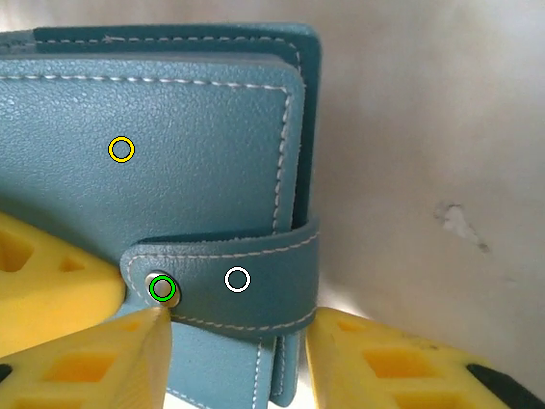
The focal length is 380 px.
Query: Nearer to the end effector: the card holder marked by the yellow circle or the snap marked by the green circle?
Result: The snap.
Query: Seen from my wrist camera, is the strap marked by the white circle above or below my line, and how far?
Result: Up: 2.0 centimeters.
